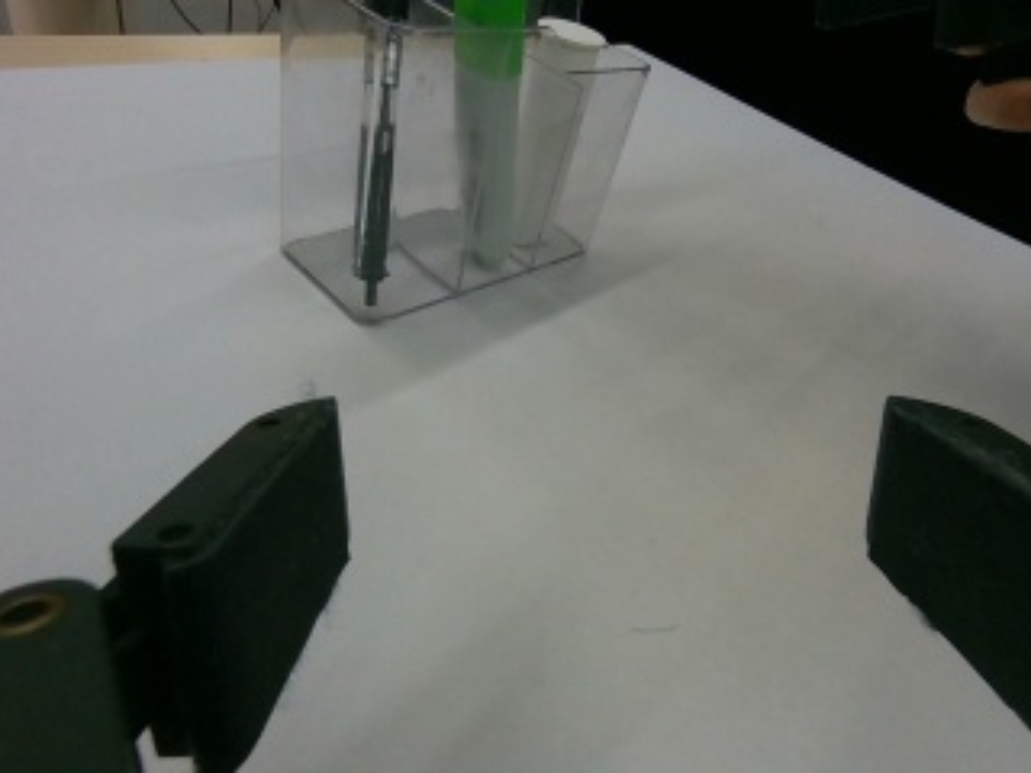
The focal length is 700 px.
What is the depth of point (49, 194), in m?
0.259
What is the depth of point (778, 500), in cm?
23.4
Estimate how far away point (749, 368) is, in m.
0.290
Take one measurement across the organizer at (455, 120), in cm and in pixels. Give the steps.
True span ≈ 13.2 cm
Edge pixels: (281, 161), (616, 161)
Span in pixels = 616 - 281 = 335 px
